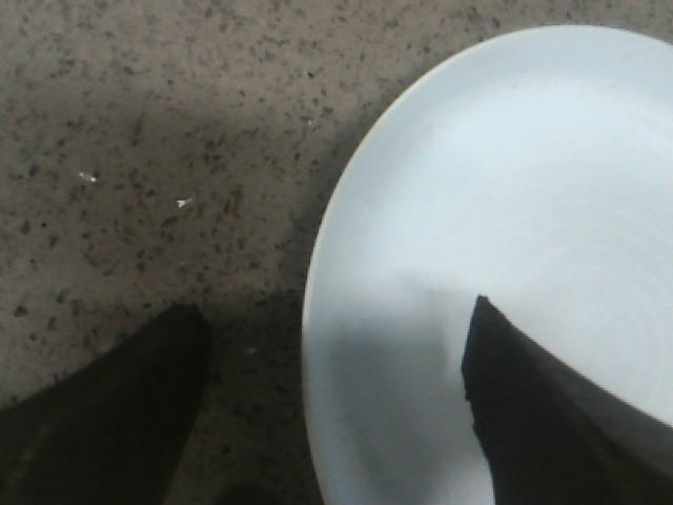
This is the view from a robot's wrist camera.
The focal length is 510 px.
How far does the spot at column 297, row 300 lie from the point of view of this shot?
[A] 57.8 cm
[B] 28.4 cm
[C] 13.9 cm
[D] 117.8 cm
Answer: C
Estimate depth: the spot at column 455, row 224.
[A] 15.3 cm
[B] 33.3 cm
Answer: A
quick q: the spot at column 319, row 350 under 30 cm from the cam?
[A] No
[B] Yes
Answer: B
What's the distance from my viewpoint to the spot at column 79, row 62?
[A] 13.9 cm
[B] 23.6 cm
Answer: A
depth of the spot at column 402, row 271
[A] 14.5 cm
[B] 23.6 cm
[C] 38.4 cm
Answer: A
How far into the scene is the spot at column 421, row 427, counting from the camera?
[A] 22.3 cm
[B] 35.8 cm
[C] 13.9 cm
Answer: C
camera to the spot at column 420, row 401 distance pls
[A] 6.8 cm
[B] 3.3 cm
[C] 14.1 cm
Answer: C
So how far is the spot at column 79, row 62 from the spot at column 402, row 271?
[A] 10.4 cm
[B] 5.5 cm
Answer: A
